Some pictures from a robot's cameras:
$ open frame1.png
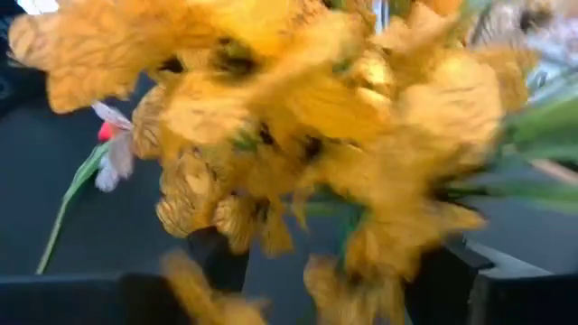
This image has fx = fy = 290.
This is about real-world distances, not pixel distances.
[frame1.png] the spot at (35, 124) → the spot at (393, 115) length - 69.3 cm.
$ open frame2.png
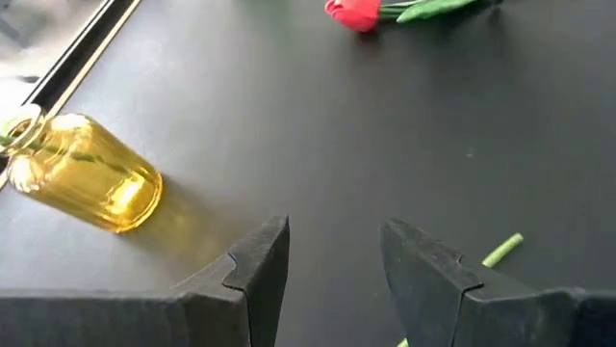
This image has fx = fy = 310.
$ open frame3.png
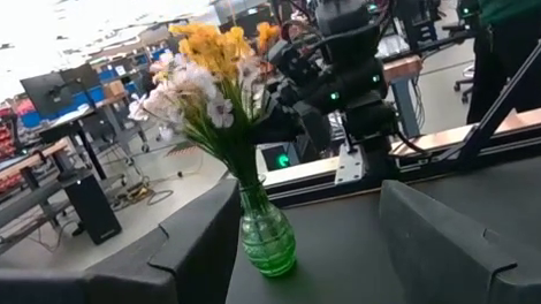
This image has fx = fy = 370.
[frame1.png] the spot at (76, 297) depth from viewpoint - 3.5 cm.
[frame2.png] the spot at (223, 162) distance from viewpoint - 25.9 cm.
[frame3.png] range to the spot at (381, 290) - 43.9 cm.
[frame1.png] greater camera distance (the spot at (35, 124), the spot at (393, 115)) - The spot at (35, 124).
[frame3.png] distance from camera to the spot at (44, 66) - 505.2 cm.
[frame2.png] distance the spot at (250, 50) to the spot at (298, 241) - 21.8 cm.
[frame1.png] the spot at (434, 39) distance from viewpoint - 7.5 cm.
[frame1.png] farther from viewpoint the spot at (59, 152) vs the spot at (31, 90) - The spot at (31, 90).
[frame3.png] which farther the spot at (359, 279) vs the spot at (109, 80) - The spot at (109, 80).
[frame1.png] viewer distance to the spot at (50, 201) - 43.9 cm.
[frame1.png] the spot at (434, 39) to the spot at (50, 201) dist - 55.5 cm.
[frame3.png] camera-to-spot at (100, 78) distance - 528.1 cm.
